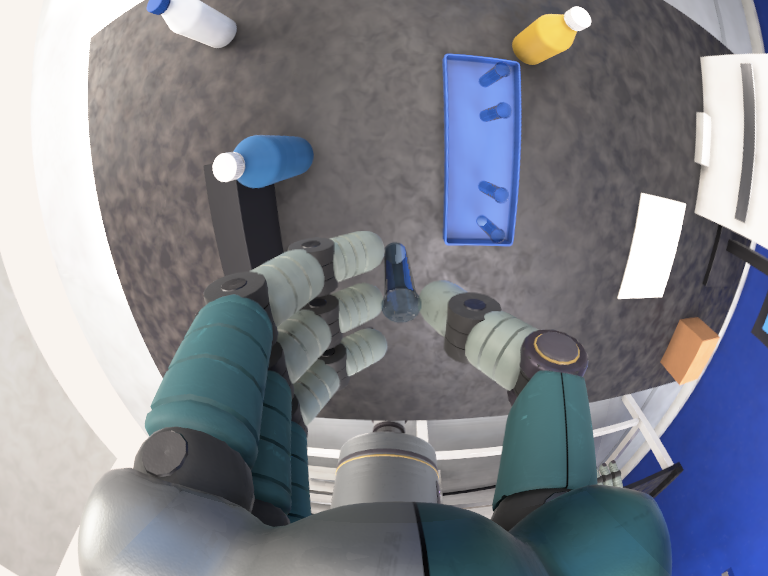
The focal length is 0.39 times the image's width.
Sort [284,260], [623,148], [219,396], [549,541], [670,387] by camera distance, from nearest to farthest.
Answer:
[549,541], [219,396], [284,260], [623,148], [670,387]

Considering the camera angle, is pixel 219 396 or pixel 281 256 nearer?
pixel 219 396

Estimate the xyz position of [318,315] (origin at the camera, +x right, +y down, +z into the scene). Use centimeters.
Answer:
(-3.7, 1.5, 16.5)

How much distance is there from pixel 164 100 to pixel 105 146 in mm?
254

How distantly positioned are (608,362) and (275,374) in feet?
3.169

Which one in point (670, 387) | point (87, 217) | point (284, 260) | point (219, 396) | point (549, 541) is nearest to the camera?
point (549, 541)

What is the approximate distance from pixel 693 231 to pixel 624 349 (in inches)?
16.53

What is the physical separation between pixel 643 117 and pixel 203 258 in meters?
1.083

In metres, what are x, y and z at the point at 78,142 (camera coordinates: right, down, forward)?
(-2.144, -1.021, 1.123)

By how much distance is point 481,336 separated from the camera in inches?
5.75

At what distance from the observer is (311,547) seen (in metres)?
0.029

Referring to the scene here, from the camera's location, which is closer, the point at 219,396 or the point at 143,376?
the point at 219,396

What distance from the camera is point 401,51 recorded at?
422 millimetres

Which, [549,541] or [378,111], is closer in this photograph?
[549,541]

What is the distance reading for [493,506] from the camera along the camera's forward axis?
78mm

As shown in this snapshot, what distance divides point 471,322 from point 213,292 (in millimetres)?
124

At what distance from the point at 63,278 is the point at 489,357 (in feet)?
11.104

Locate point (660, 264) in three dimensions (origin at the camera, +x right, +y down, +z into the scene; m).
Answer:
(0.746, -0.063, 0.563)

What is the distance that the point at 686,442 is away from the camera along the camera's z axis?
5.538 feet

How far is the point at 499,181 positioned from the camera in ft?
1.705

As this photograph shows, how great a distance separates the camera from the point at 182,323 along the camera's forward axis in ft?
2.350

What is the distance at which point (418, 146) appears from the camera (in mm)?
504

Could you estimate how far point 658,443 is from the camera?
4.488 feet
